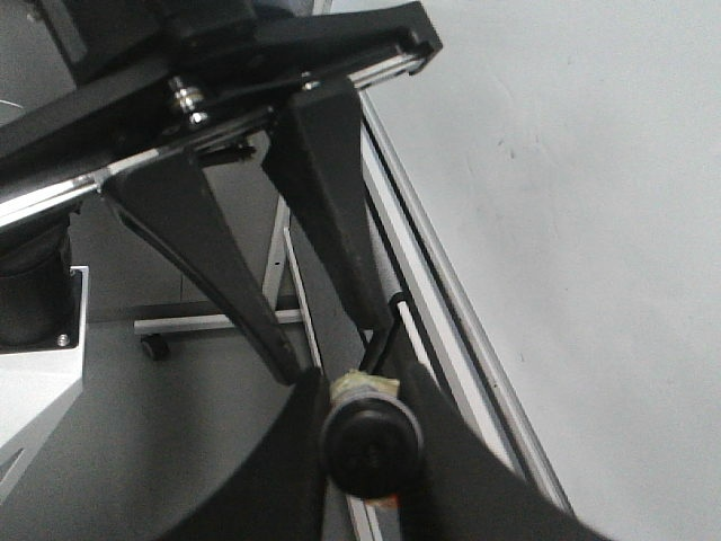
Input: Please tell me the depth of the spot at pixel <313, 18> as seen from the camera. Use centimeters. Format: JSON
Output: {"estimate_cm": 16.2}
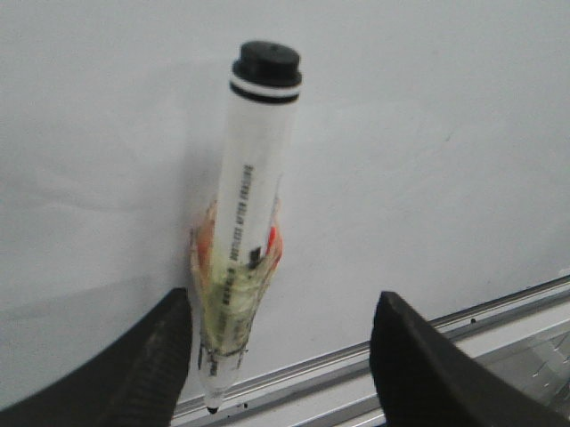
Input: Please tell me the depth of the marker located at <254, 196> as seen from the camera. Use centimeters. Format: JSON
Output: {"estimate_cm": 10.8}
